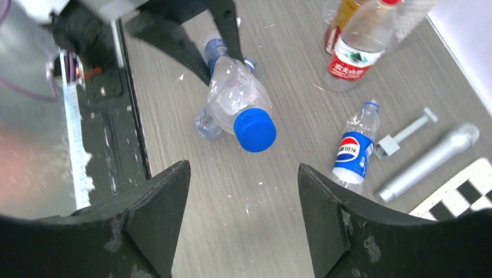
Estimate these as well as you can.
Does the nearly plain bottle located at column 368, row 32 lie within pixel columns width / 2 to width?
Answer: yes
If this scene were split into depth-ordered layers for compositing, would the layer for the blue cap located at column 255, row 130 sit above the layer for the nearly plain bottle located at column 368, row 32?
Answer: yes
Turn this photo 90° to the right: does the Pepsi bottle located at column 355, row 147 end up below or above the blue cap located at column 255, row 130?
Answer: below
First claim: the Pepsi bottle located at column 355, row 147 is nearer the camera than the blue cap located at column 255, row 130. Second claim: the blue cap located at column 255, row 130 is nearer the camera than the Pepsi bottle located at column 355, row 147. Which is true, the first claim or the second claim?
Answer: the second claim
To turn away from the nearly plain bottle located at column 368, row 32, should the wrist camera pan right or left?
Answer: left
